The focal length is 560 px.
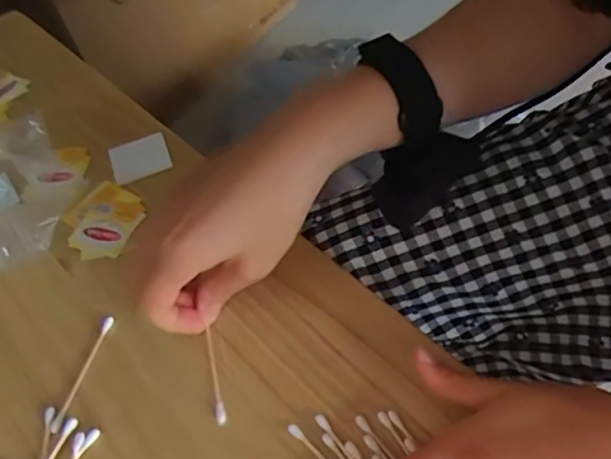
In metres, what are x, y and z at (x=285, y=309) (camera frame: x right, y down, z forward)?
(-0.012, 0.051, 0.351)

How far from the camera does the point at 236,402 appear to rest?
12.59 inches

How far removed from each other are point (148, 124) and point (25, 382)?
24.0 centimetres

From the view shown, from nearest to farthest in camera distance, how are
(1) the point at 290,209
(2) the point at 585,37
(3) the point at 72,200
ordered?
(1) the point at 290,209 → (2) the point at 585,37 → (3) the point at 72,200

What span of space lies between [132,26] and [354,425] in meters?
0.95

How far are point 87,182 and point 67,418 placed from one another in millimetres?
186

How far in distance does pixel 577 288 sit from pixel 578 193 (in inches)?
2.57

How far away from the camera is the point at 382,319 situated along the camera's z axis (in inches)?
13.42

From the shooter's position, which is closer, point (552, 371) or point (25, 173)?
point (552, 371)

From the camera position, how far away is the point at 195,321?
13.29 inches

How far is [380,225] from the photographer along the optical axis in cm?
37.2

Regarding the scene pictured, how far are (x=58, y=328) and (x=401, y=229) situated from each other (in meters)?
0.23

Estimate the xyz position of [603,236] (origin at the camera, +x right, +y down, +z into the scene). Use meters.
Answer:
(0.191, 0.005, 0.345)

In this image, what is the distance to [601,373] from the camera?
35.9cm

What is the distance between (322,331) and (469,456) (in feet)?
0.38

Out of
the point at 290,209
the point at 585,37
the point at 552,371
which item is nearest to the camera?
the point at 290,209

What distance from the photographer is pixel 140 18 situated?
1040 millimetres

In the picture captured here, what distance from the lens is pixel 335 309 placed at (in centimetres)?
35.0

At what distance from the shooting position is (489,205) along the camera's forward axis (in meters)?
0.36

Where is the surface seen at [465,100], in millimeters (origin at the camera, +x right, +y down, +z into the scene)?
(96, -77, 327)

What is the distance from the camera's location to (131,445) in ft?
1.04

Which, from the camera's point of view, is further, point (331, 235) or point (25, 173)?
point (25, 173)
